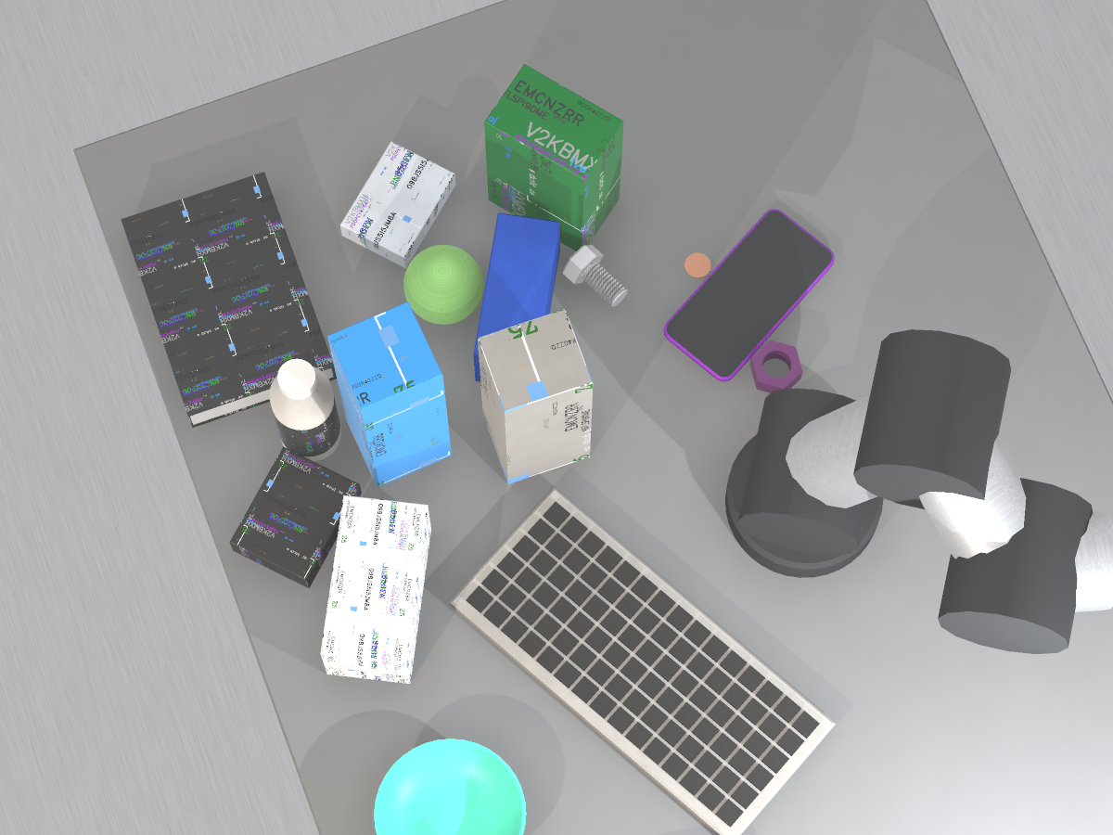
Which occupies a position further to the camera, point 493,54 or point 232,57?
point 232,57

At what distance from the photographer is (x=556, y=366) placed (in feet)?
7.401

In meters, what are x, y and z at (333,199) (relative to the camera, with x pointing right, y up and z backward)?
(-0.191, 0.187, -2.509)

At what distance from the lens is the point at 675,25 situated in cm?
255.9

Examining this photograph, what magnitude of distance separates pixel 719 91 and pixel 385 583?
542 millimetres

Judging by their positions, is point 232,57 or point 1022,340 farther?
point 232,57

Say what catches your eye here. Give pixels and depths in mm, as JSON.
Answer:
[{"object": "bolt", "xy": [594, 275], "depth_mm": 2463}]

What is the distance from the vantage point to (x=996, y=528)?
2.136 meters

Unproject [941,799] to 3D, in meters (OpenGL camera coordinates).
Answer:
(0.310, -0.307, -2.351)

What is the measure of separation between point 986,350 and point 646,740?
1.469 feet

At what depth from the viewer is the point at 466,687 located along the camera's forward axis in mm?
2378

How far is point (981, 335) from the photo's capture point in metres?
2.472

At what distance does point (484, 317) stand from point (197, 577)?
0.854 metres

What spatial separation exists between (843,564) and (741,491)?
103 millimetres

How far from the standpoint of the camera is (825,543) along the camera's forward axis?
2.329 m

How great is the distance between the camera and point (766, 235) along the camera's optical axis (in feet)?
8.171

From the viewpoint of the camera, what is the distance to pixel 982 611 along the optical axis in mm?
2126

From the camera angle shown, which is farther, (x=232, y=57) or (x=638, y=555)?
(x=232, y=57)
